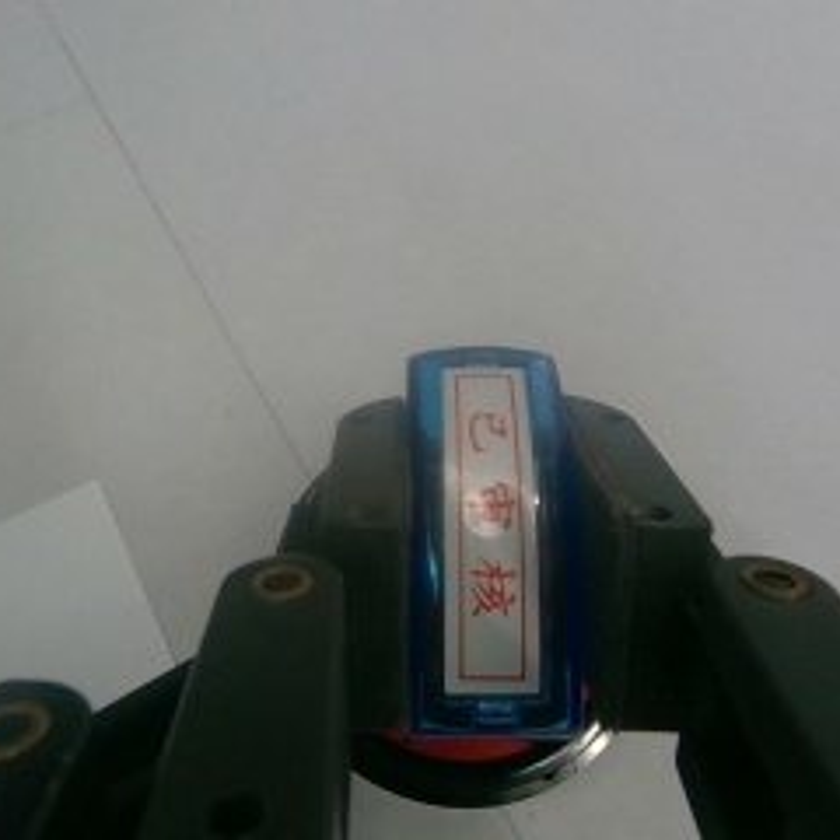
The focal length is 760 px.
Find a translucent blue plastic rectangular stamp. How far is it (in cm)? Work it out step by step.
Location: (498, 680)
Edge pixels: (495, 351), (495, 733)
Size in pixels = 733 - 351 = 382 px
Real size ≈ 4.7 cm
Depth = focal length × real size / size in pixels = 760 × 4.7 / 382 = 9.4 cm
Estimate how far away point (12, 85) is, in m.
0.189
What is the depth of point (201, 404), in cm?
16.1
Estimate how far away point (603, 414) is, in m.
0.101
